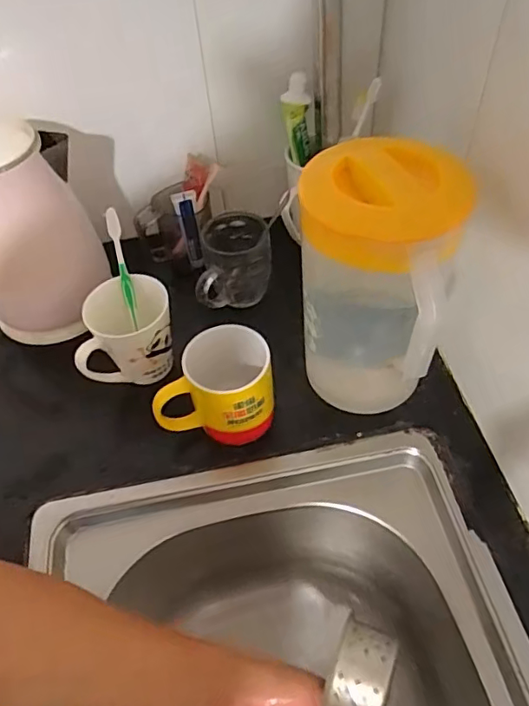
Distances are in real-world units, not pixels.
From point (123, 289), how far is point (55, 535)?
0.246 metres

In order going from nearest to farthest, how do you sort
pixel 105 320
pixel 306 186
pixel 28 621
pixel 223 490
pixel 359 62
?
pixel 28 621
pixel 306 186
pixel 223 490
pixel 105 320
pixel 359 62

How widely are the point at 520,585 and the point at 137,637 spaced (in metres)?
0.313

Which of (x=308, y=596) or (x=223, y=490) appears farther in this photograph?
(x=308, y=596)

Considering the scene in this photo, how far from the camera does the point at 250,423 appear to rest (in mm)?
515

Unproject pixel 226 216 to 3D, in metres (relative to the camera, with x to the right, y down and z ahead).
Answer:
(-0.044, -0.160, 0.639)

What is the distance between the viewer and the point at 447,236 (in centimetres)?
38.1

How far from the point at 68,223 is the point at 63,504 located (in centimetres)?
27.8

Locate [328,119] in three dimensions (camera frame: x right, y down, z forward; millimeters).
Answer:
(78, -285, 663)

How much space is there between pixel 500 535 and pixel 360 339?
22.4 cm

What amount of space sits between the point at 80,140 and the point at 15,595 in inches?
19.41

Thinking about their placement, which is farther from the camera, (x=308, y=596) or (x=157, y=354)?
(x=308, y=596)

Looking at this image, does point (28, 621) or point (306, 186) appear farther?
point (306, 186)

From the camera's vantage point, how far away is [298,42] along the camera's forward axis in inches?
26.63

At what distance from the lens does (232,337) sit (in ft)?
1.731

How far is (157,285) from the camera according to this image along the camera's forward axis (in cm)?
53.9

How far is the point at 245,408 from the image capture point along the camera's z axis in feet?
1.621

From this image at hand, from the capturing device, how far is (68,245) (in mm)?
571

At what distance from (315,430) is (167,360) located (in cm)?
17.5

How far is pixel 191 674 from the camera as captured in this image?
378 millimetres

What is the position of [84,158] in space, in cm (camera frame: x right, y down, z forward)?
(-21.2, -22.9, 64.1)

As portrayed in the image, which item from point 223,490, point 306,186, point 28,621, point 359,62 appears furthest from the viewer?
point 359,62

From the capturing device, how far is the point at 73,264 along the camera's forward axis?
0.583 meters
